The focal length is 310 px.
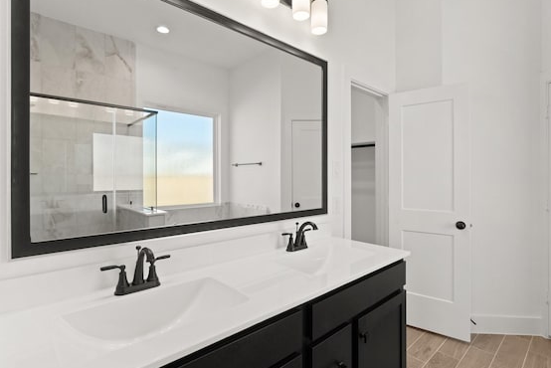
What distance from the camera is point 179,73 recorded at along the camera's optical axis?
1378 millimetres

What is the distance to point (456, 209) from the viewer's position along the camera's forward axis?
237cm

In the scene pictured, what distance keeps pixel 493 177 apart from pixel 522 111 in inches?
22.3

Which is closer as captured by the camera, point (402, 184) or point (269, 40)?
point (269, 40)

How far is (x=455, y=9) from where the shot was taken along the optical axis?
2.54m

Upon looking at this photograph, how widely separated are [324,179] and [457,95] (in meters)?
1.27

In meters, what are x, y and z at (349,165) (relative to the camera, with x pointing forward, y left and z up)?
(2.33, -0.56, 0.14)

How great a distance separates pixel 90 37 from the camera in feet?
3.68

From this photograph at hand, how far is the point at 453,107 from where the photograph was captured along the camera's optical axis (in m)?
2.37

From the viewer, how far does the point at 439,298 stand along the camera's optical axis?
246 cm

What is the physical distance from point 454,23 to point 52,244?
3106 millimetres

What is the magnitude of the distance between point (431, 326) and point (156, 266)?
2.26 metres

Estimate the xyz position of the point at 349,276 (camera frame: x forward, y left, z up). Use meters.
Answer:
(1.27, -0.30, -0.37)

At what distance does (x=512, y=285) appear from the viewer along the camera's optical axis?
2529mm

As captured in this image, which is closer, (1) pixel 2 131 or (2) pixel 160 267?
(1) pixel 2 131

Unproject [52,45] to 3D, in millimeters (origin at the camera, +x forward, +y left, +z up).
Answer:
(1024, 744, 463)

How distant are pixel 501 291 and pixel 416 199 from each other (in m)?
1.01

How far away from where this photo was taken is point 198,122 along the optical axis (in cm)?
146

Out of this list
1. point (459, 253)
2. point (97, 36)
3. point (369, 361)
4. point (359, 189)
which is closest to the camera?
point (97, 36)

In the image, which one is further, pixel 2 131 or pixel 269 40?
pixel 269 40

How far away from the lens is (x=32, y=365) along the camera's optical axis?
2.25 feet

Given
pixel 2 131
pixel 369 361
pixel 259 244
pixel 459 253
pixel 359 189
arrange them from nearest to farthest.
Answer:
1. pixel 2 131
2. pixel 369 361
3. pixel 259 244
4. pixel 459 253
5. pixel 359 189

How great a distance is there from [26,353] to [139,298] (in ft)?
1.13
